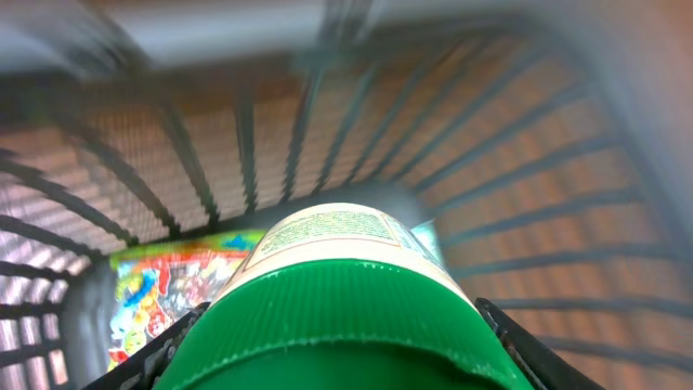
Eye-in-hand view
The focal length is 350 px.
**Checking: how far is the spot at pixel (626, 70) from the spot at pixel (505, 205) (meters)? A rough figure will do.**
approximately 0.13m

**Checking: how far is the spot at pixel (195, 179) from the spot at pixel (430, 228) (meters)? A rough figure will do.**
approximately 0.24m

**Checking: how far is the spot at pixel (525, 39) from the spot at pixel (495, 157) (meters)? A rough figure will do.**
approximately 0.09m

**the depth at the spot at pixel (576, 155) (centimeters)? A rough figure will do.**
approximately 22cm

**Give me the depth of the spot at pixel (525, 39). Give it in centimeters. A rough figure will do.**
approximately 21cm

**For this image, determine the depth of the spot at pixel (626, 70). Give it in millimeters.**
approximately 184mm

